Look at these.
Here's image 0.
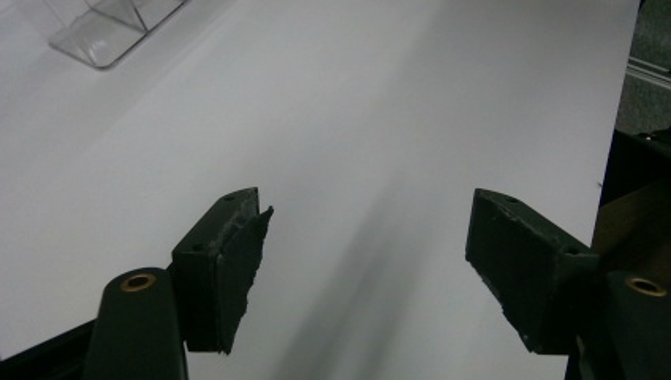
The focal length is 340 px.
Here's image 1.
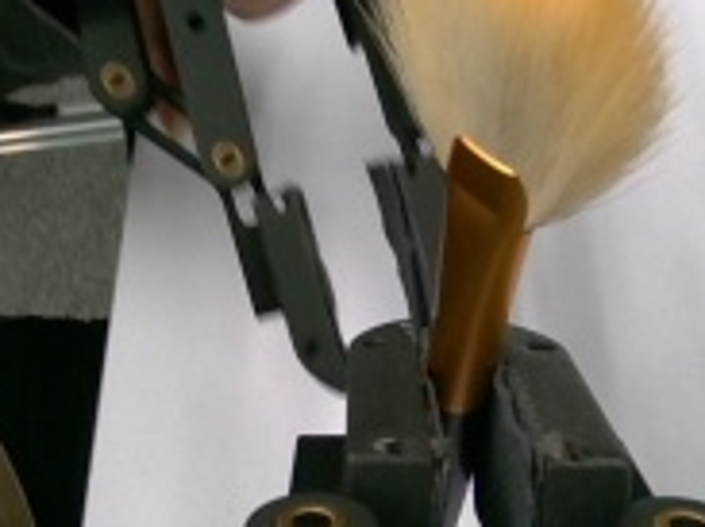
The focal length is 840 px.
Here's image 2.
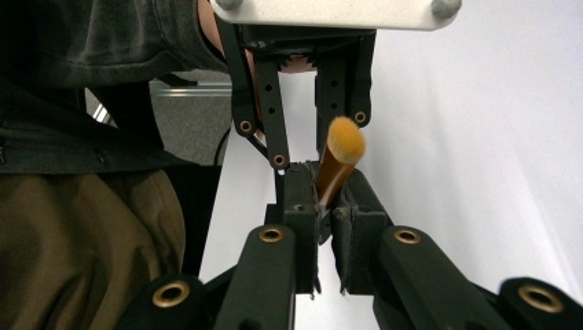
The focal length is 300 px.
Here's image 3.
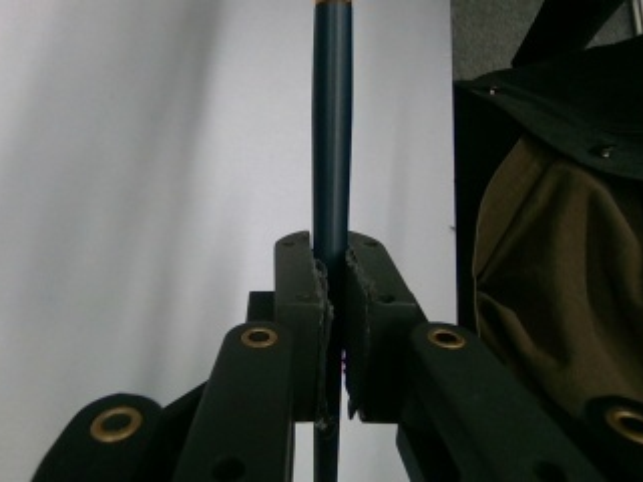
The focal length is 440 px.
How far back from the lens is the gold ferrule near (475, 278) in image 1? 8.4 cm
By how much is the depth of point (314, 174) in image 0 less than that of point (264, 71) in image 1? 15.4 cm
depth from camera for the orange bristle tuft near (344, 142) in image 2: 7.1 cm
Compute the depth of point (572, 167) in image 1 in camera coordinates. 7.8 cm
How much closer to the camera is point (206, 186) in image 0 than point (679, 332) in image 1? 5.9 cm
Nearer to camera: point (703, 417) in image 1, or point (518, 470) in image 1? Point (518, 470) in image 1
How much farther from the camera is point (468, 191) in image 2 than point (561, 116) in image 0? 3.8 cm
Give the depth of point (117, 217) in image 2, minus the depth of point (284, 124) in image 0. 12.4 cm
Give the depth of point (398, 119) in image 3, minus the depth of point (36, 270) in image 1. -99.8 cm
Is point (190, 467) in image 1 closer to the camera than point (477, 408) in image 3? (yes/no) No
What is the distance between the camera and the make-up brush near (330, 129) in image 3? 9.0 cm
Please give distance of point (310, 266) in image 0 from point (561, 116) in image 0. 19.1 cm
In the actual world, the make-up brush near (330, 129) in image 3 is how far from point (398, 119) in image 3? 15.5 cm
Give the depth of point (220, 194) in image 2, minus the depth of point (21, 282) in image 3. 10.9 cm
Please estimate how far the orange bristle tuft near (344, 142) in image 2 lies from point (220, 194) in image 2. 23.2 cm
